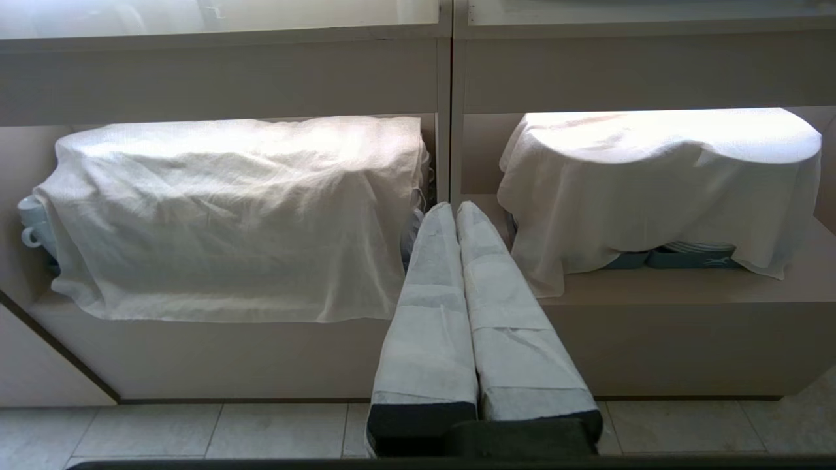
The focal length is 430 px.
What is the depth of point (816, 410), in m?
1.075
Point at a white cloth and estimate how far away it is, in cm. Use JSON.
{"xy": [227, 220], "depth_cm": 80.3}
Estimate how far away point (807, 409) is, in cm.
107.8
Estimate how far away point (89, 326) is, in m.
0.888
